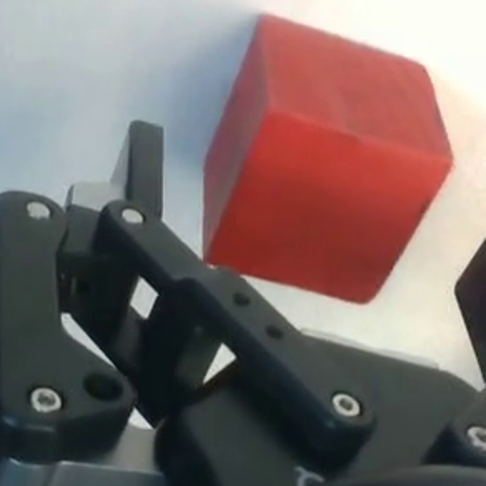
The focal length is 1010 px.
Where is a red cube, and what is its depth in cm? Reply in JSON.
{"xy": [328, 163], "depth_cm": 24.4}
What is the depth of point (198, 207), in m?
0.316
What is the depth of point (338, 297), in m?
0.271
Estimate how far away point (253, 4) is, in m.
0.271
